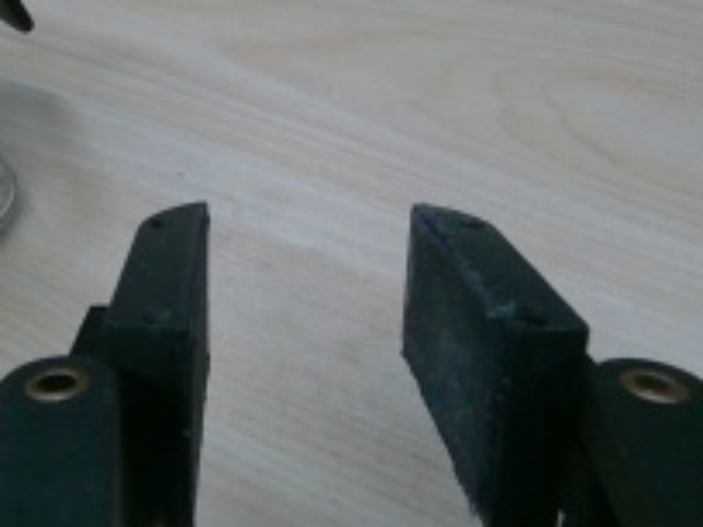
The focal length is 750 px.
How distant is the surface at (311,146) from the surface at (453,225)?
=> 10.1 cm.
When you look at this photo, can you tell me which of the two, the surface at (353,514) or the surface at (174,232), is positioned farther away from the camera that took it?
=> The surface at (353,514).
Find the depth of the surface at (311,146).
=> 19.3 cm.
